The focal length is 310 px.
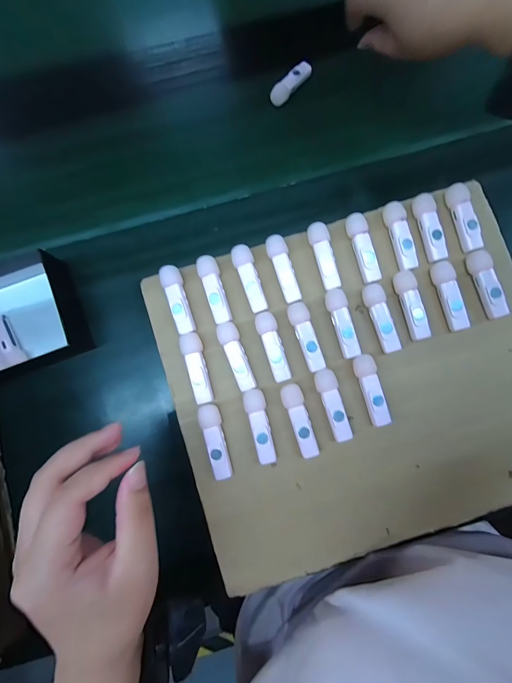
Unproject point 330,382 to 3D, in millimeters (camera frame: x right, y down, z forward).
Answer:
(67, 36, 274)

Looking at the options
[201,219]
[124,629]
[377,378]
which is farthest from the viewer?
[201,219]

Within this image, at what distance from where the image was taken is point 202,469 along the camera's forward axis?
0.925ft

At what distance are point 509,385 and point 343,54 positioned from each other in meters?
0.408

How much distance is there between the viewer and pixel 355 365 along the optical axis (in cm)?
27.9

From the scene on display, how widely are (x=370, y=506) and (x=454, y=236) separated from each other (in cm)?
26.9

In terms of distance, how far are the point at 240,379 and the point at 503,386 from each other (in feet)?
0.807

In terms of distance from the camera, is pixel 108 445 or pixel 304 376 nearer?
pixel 108 445

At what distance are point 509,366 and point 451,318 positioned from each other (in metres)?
0.072

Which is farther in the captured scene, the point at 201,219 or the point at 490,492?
the point at 201,219

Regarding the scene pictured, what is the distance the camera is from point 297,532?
0.272m

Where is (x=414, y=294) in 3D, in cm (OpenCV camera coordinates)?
(14.8, -4.4, 28.4)

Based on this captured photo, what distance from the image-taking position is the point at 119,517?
18.3 cm

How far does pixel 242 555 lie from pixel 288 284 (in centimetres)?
24.3

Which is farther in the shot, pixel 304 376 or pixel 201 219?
pixel 201 219

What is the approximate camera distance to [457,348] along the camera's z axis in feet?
0.959

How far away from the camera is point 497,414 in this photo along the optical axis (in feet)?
0.930

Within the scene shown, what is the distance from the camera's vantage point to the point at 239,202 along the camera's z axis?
0.368 meters

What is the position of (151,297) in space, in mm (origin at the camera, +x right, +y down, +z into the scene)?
(-100, -43, 297)

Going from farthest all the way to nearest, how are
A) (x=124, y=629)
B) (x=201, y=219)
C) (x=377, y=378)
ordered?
(x=201, y=219), (x=377, y=378), (x=124, y=629)

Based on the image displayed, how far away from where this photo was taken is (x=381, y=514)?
27.5cm

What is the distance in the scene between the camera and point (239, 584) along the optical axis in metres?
0.264

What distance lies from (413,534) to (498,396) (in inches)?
5.85
